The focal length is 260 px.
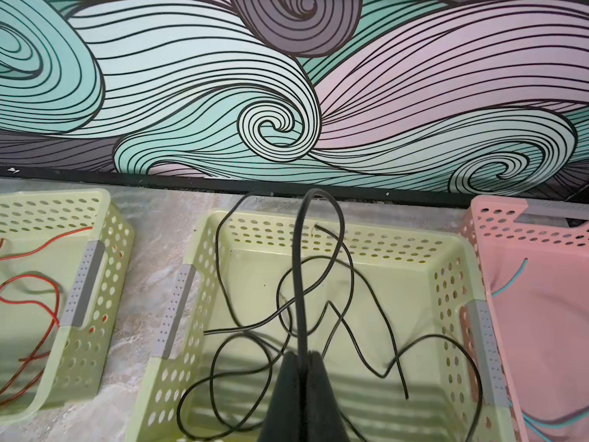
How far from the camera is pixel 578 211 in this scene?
28.6 cm

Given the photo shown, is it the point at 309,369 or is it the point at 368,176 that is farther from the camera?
the point at 368,176

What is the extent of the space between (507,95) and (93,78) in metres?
0.488

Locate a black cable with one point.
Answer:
[298, 270]

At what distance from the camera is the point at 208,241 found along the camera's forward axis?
29.8 cm

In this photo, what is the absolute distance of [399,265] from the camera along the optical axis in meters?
0.336

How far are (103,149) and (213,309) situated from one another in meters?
0.302

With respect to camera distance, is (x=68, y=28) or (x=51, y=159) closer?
(x=68, y=28)

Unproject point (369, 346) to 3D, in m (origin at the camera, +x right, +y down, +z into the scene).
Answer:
(0.086, 0.133, 0.298)

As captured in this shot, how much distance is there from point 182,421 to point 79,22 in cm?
39.1

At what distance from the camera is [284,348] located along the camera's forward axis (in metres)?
0.297

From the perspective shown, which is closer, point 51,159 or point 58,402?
point 58,402

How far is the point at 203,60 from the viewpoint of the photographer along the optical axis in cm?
29.2

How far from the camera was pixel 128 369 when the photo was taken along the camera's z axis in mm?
298

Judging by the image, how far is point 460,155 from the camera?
14.45 inches

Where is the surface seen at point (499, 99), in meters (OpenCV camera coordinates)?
(0.236, -0.132, 0.293)

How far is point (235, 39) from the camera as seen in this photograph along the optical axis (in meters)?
0.270

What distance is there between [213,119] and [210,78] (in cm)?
5.5
